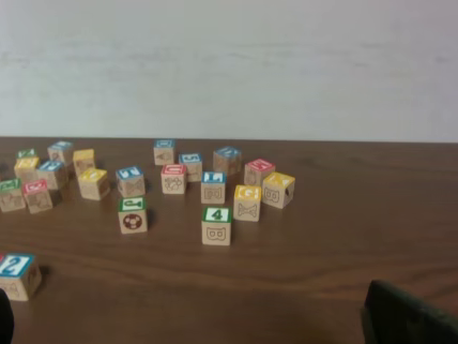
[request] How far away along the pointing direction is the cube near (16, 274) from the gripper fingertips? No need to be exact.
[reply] Something like 17 centimetres.
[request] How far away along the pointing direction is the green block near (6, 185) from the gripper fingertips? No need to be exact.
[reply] Something like 33 centimetres.
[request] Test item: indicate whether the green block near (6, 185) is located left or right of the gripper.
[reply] Left, judging by the image.
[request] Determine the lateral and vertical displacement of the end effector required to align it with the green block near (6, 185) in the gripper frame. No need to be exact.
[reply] It's 23 centimetres left and 11 centimetres down in the gripper's frame.
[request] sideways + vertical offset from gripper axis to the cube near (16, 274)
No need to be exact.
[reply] In the gripper frame, pointing the fingers straight at the cube near (16, 274) calls for a shift of 15 centimetres left and 12 centimetres down.
